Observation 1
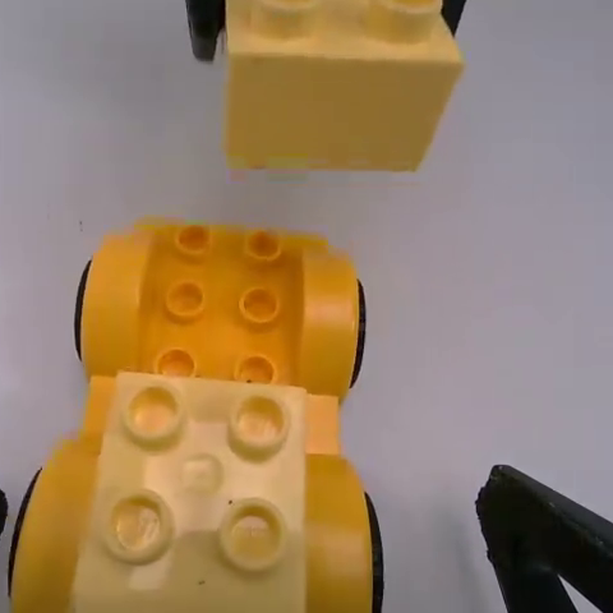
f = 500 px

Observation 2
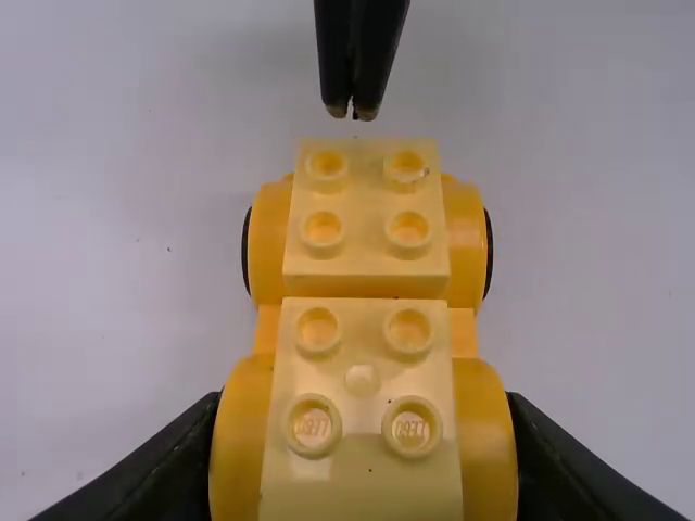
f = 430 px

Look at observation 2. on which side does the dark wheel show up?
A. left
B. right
B.

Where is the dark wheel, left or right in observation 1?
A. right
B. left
B.

